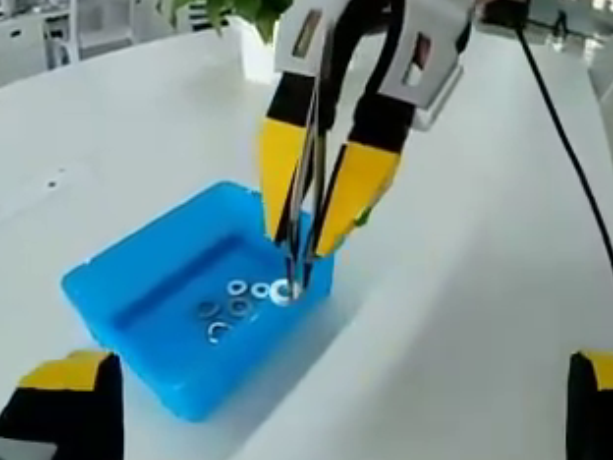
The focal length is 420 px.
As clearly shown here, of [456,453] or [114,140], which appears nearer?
[456,453]

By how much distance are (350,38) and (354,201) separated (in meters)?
0.08

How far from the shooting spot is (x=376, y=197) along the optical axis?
6.11 inches

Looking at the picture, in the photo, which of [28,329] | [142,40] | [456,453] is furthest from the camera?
[142,40]

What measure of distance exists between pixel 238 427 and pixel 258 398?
24 mm

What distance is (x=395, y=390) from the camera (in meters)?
0.25

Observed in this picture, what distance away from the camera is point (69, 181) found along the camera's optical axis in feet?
1.42

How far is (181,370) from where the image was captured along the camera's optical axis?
251mm

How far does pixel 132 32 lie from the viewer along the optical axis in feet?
7.32

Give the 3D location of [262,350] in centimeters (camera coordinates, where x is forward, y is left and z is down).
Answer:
(25.6, 2.9, 7.7)

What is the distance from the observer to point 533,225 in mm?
389

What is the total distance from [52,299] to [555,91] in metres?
1.05

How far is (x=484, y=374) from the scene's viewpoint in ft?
0.82

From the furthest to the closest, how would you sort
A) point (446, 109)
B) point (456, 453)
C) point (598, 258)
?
point (446, 109)
point (598, 258)
point (456, 453)

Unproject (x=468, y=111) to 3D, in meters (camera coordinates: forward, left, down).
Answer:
(0.670, -0.285, -0.205)

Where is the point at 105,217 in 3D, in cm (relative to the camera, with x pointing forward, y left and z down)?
(38.4, 20.3, -0.7)

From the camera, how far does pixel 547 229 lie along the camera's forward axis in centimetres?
38.3

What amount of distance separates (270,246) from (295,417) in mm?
150

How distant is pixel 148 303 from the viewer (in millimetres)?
294

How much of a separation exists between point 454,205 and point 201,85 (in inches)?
20.74

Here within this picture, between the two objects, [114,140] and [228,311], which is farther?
[114,140]

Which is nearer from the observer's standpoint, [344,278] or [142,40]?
[344,278]

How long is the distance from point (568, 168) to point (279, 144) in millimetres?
510
